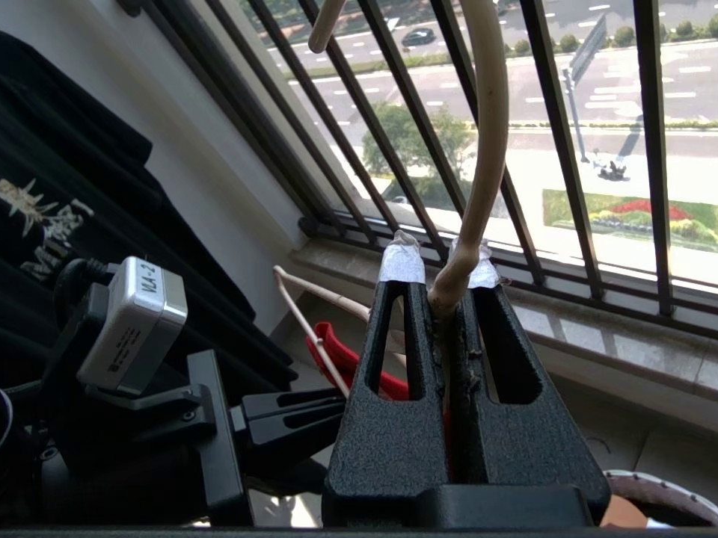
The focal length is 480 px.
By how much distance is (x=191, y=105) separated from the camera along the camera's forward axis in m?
1.171

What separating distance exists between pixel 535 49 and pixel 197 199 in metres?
0.958

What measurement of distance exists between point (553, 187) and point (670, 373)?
39.7cm

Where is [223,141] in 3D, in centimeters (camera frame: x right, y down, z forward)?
(-33.8, -32.1, 124.2)

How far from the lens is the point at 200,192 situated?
1.319 metres

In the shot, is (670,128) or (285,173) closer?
(670,128)

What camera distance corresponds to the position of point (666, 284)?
787 mm

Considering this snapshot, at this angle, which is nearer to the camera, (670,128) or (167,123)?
(670,128)

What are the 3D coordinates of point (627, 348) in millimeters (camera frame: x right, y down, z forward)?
(521, 154, 896)

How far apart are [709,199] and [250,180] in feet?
3.497

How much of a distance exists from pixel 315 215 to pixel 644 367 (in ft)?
3.389

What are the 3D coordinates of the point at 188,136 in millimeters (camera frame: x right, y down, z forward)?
(-415, -325, 1215)

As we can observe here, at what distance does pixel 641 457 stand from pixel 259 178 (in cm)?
116.3

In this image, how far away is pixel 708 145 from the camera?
1.941ft

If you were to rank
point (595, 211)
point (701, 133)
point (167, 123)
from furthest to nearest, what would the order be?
point (167, 123) > point (595, 211) > point (701, 133)

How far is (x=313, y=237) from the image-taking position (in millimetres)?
1618

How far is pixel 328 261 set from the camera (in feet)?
5.051

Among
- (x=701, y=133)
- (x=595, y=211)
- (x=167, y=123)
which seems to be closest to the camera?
(x=701, y=133)

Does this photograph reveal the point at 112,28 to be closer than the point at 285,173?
Yes

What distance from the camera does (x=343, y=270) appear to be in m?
1.472

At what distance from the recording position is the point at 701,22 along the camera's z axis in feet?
1.611

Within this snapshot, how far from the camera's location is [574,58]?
2.036ft

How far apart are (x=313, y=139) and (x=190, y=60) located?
319mm
